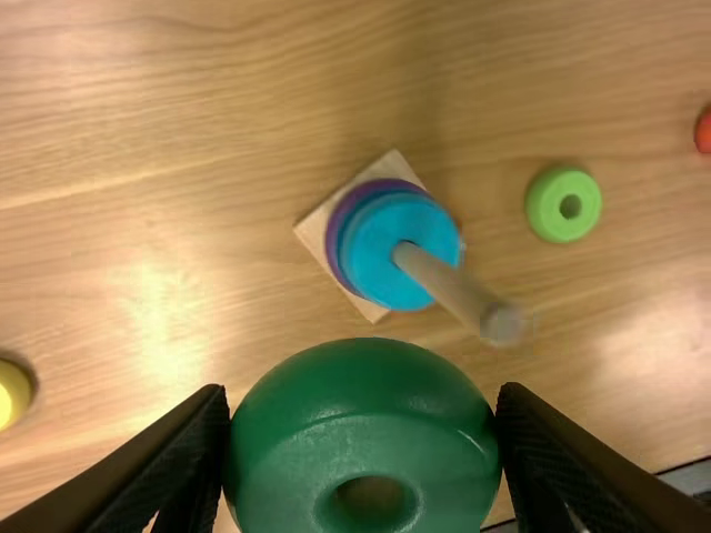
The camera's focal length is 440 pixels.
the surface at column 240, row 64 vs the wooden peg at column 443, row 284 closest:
the wooden peg at column 443, row 284
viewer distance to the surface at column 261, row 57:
0.267 m
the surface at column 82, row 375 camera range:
0.291 m
